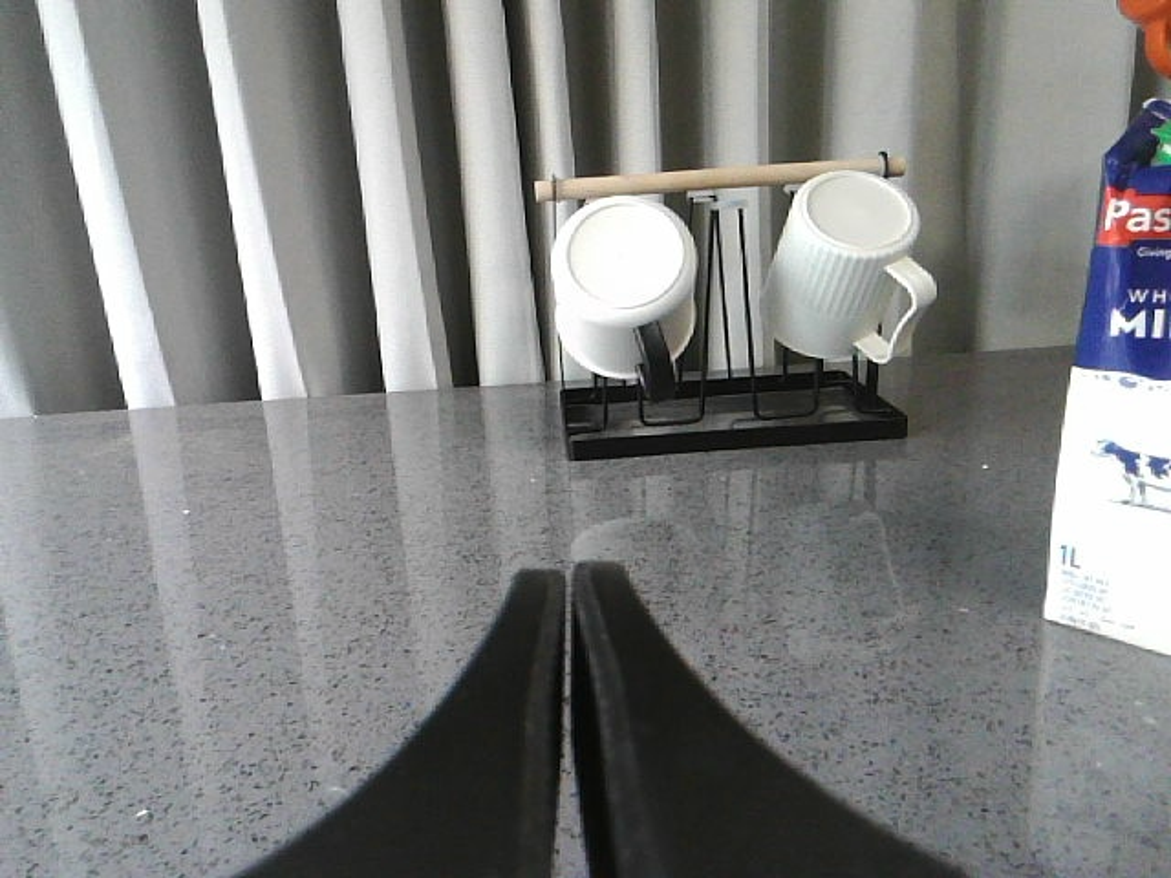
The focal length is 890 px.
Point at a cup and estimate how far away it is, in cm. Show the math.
Pixel: (838, 269)
Edges: (828, 356), (887, 179)
Size in the image = √((887 - 828)² + (356 - 179)²) = 187 px
Physical size ≈ 11.8 cm
Distance = focal length × physical size / size in the image = 890 × 11.8 / 187 = 56.2 cm
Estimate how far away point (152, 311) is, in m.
0.768
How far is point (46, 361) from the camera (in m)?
0.804
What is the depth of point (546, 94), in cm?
72.5
